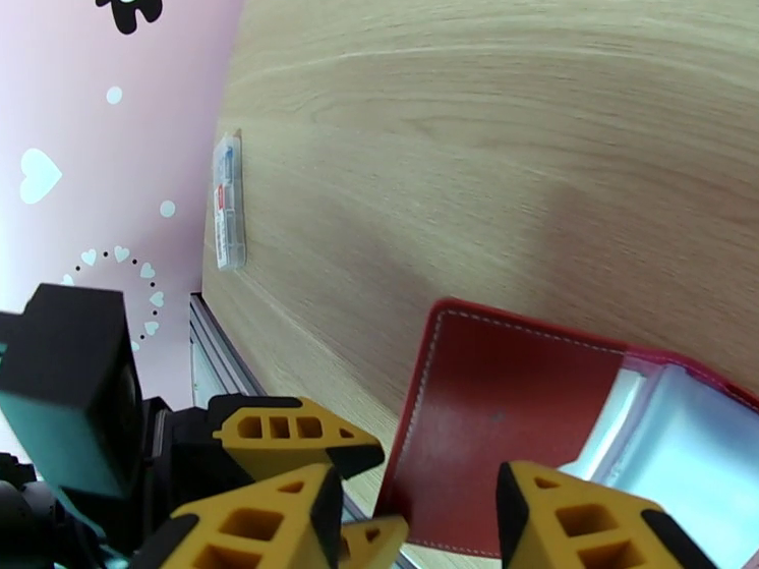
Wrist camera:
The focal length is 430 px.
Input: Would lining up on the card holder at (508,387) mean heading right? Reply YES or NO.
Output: YES
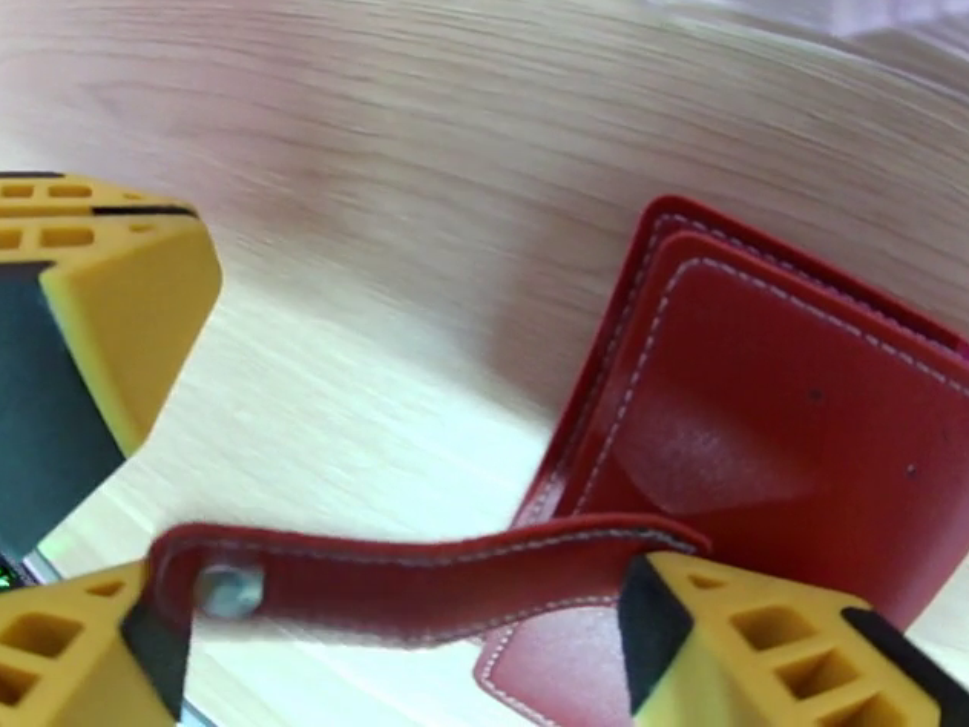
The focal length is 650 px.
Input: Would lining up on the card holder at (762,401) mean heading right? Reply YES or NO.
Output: YES
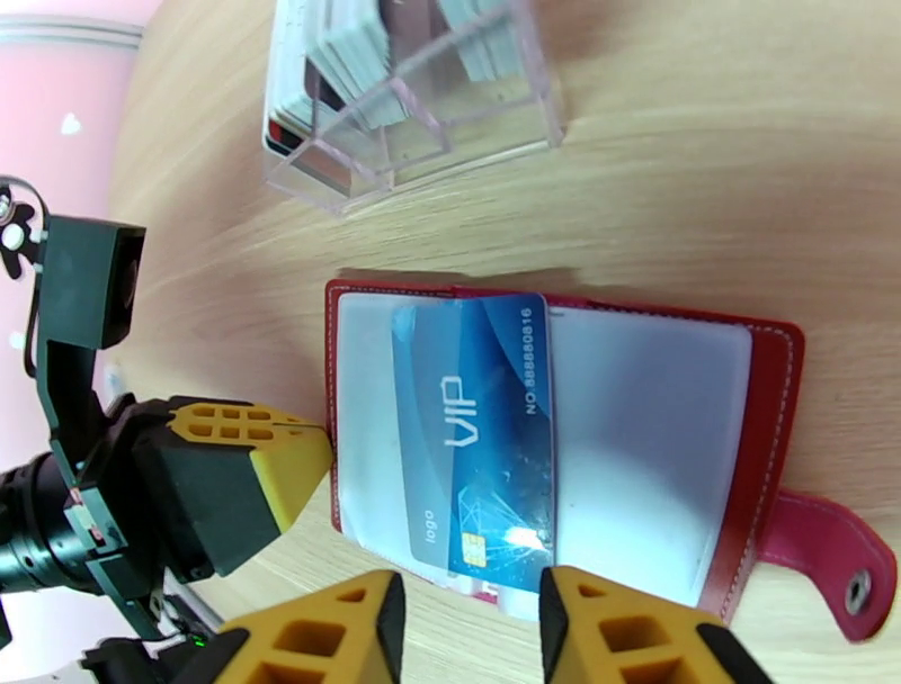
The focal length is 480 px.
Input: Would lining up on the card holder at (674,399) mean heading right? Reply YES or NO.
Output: YES
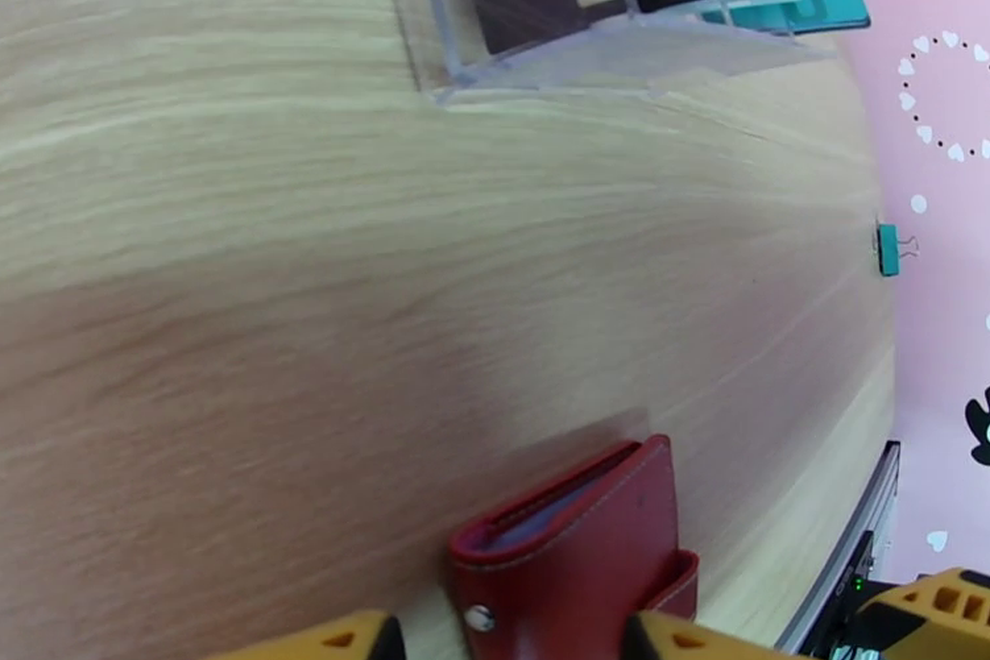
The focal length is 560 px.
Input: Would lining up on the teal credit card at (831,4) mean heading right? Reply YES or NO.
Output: YES
